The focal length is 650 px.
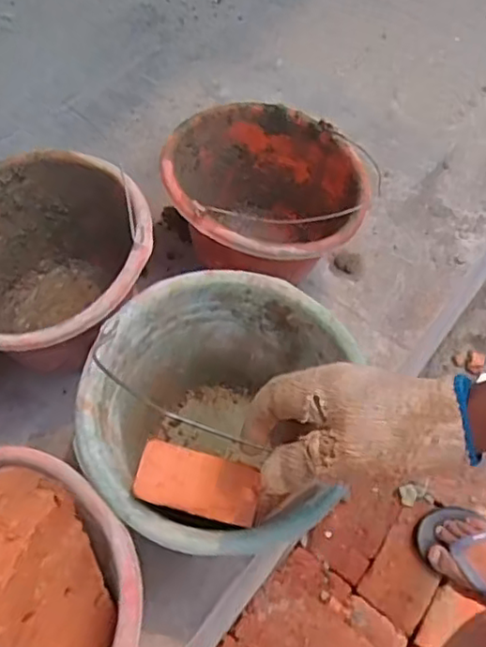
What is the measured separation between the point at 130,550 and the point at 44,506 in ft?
0.413

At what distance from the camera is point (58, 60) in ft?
3.478

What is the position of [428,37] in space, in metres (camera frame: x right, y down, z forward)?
(0.357, -0.550, 1.195)

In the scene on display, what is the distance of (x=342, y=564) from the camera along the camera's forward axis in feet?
3.484

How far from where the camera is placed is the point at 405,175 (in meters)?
0.995

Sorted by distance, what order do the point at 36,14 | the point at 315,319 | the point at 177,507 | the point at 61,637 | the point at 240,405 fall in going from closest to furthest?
the point at 61,637
the point at 177,507
the point at 315,319
the point at 240,405
the point at 36,14

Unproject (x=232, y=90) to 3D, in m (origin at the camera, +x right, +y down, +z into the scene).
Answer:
(-0.019, -0.401, 1.091)

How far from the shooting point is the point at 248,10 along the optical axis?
3.891 ft

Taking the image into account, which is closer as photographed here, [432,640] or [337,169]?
[337,169]

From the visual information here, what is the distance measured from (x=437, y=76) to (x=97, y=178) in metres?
0.694

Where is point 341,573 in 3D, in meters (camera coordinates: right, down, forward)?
(0.157, 0.391, 1.054)

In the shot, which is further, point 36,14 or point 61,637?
point 36,14

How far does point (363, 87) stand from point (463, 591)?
2.733 feet

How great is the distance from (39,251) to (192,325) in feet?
0.853

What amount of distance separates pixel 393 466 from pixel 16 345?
379mm

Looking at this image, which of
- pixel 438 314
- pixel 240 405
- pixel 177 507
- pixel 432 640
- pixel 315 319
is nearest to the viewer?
pixel 177 507

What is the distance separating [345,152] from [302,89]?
36.6 centimetres

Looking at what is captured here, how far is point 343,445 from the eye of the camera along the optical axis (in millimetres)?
425

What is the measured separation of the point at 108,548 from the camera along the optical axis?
550 millimetres

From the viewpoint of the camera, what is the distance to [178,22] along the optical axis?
1.187 m

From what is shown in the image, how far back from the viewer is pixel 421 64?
115.9cm

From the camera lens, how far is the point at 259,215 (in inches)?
36.63

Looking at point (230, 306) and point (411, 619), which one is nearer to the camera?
point (230, 306)
